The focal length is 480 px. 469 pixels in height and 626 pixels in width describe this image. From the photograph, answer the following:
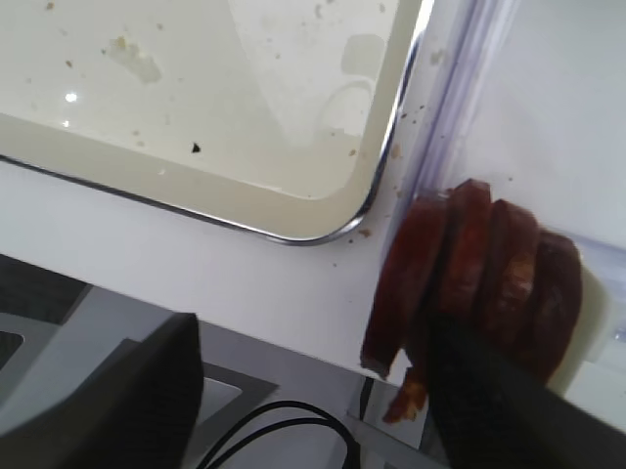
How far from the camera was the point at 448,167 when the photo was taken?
0.589 ft

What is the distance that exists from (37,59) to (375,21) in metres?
0.136

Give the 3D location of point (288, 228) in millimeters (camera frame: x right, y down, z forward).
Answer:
(-10, 3, 177)

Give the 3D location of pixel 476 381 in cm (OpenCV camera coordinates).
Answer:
(3.0, 3.0, 8.9)

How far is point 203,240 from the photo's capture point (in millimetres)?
209

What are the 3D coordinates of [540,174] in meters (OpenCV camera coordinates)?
(0.081, -0.016, 0.174)

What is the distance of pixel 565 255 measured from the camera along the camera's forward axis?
13.1 centimetres

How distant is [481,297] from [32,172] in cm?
19.6

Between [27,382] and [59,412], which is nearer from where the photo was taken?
[59,412]

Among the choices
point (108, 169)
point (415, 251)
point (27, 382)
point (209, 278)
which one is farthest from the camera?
point (27, 382)

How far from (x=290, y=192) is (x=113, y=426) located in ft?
0.422

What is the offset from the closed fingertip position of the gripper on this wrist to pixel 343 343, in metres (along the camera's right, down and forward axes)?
(0.013, 0.022, 0.092)

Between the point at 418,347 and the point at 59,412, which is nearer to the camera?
the point at 59,412

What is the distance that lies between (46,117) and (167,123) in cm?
5.5

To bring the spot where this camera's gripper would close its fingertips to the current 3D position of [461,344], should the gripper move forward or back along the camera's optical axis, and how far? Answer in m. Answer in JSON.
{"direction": "back", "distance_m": 0.020}

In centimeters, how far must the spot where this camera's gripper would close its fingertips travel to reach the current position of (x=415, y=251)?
3.6

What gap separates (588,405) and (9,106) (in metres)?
0.273

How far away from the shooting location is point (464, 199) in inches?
5.28

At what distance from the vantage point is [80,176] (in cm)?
18.3

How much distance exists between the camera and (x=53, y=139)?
0.198m

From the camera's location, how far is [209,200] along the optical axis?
0.183 meters

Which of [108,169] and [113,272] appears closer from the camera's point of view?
[108,169]

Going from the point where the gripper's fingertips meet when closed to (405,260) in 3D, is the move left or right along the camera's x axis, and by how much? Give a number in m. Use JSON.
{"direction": "right", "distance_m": 0.023}

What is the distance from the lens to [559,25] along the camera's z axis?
0.159 m

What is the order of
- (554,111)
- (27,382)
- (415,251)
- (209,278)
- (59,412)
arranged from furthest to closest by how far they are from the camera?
(27,382) → (209,278) → (554,111) → (415,251) → (59,412)

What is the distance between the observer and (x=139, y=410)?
3.26 inches

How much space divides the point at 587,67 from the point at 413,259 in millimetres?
97
